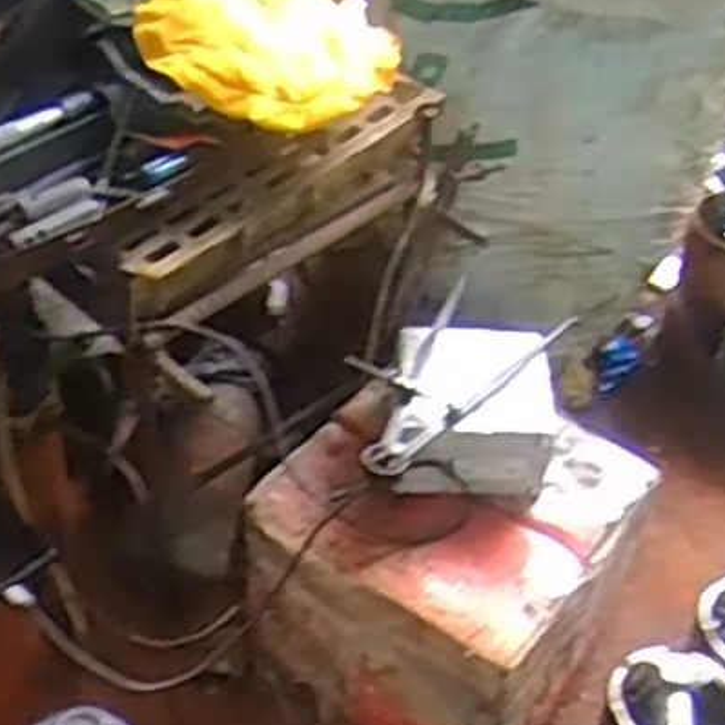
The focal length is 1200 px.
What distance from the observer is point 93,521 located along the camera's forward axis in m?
0.970

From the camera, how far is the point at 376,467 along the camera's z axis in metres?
0.781

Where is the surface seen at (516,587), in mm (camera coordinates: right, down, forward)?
(100, 147, 804)

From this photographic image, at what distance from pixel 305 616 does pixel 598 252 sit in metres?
0.499

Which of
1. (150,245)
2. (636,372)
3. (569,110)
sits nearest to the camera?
(150,245)

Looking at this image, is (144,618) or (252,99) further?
(144,618)

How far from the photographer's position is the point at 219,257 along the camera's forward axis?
30.25 inches

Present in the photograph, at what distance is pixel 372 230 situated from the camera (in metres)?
1.266

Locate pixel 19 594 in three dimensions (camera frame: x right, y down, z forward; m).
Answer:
(-0.207, 0.140, 0.719)

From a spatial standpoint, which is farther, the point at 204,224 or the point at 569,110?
the point at 569,110

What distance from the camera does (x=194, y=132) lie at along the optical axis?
0.794m

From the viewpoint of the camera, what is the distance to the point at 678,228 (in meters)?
1.207

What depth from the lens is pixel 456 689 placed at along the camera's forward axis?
79.5cm

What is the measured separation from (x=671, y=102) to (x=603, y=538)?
469 mm

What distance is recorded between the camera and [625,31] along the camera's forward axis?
1.051 m

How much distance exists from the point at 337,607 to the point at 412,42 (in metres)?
0.559

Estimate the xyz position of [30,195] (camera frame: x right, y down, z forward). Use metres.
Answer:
(-0.209, -0.105, 0.741)

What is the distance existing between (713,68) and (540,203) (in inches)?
7.73

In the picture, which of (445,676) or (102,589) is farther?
(102,589)

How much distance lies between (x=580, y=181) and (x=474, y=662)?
0.509 metres

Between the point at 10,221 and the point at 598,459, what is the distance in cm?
44.2

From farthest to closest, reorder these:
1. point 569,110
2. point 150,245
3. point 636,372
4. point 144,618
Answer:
point 636,372
point 569,110
point 144,618
point 150,245

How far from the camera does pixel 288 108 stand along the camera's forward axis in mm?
790
